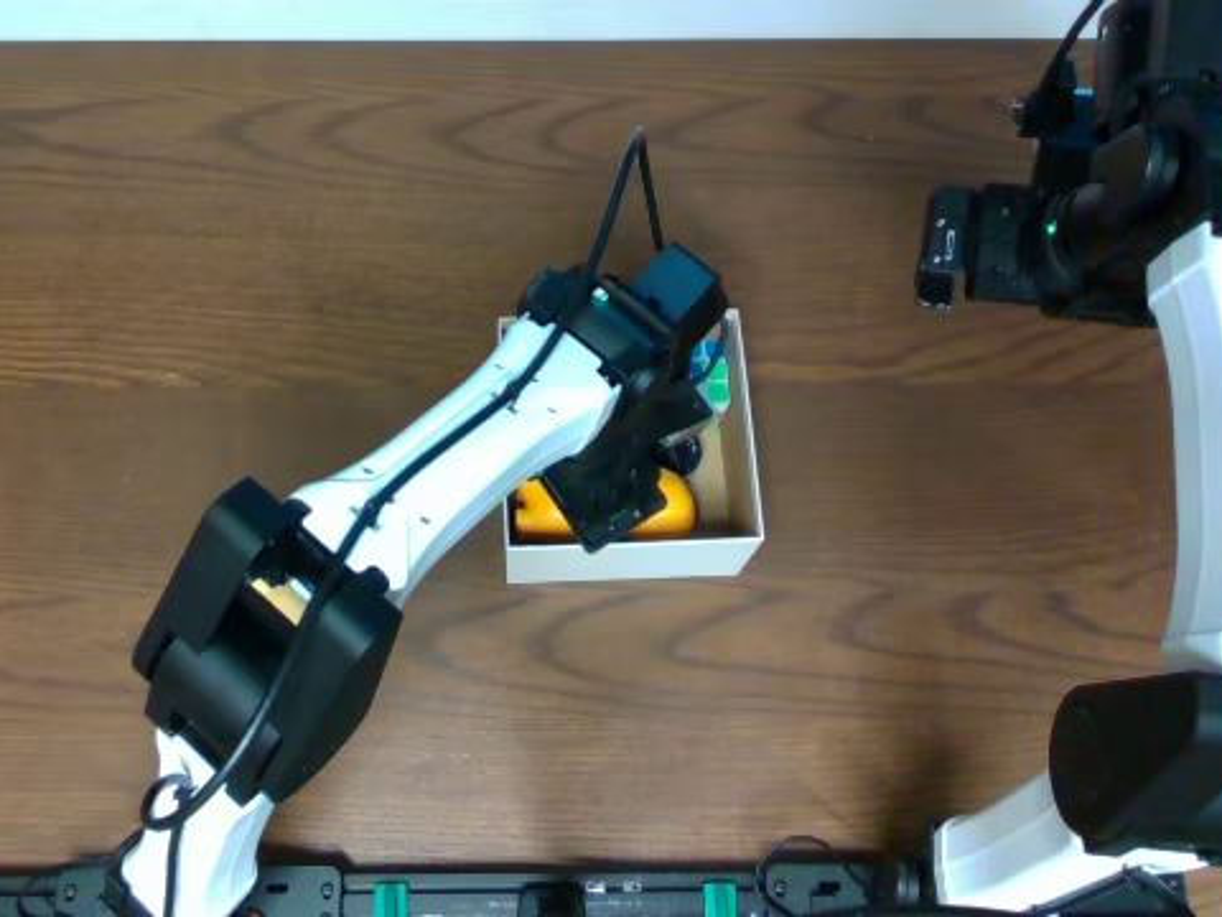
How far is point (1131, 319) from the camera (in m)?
0.647
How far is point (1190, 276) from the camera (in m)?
0.466
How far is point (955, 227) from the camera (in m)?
0.664
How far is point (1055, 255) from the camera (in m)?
0.605
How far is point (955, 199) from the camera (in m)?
0.664
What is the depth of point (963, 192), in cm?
66.4
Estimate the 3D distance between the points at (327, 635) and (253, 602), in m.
0.078
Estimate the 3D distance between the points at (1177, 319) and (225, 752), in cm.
44.0
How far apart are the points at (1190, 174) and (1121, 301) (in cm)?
19.2
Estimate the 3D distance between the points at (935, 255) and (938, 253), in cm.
0.2
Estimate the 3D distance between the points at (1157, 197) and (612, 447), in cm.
31.2
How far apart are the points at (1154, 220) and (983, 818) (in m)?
0.333
